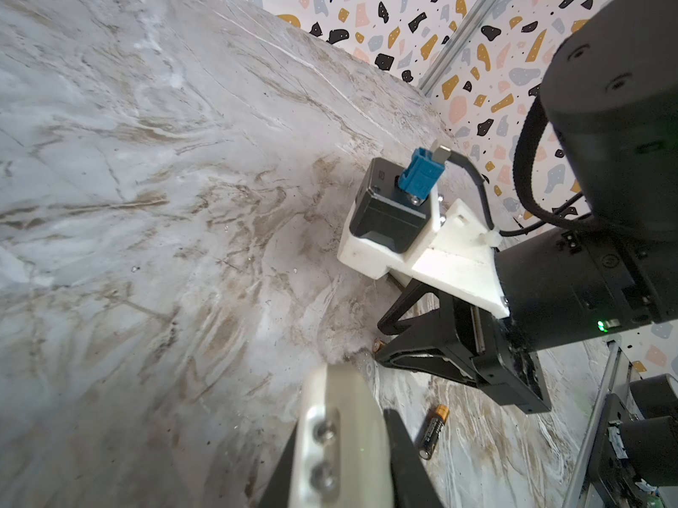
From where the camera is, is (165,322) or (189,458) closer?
(189,458)

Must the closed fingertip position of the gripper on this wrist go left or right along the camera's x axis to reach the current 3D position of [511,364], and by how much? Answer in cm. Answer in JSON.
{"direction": "right", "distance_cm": 8.6}

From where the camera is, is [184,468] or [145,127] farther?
[145,127]

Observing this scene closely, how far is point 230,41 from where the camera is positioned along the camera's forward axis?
0.36m

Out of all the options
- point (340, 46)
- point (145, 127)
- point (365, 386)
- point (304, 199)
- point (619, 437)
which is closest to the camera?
point (365, 386)

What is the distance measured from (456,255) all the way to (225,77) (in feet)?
1.00

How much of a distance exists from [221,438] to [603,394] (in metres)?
0.54

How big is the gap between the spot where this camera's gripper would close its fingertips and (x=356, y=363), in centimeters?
12.4

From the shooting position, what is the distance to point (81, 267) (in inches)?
6.11

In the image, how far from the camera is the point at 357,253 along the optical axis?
0.15 meters

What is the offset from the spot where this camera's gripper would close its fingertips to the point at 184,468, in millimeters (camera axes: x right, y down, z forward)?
(-74, 40, 41)

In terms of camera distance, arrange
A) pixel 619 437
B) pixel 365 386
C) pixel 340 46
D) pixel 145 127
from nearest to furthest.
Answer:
pixel 365 386 < pixel 145 127 < pixel 619 437 < pixel 340 46

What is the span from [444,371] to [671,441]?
32.6 centimetres

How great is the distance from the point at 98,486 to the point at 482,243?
0.729 ft

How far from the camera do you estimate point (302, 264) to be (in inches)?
9.30

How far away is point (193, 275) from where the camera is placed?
184 millimetres

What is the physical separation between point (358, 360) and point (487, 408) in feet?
0.49

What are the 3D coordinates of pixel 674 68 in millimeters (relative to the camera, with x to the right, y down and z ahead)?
(90, -46, 77)

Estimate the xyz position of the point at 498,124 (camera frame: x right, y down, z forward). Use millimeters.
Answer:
(391, -294, 701)

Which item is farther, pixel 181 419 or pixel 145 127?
pixel 145 127

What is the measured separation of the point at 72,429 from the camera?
0.399ft

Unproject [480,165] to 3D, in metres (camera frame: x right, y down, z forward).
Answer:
(0.367, -0.211, 0.738)

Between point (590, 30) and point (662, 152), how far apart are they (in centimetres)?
5.3

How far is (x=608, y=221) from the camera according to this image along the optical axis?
114 mm

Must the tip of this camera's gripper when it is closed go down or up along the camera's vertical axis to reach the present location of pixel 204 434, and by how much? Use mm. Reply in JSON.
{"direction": "down", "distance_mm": 31}

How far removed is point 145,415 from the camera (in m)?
0.14

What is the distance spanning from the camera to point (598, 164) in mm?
93
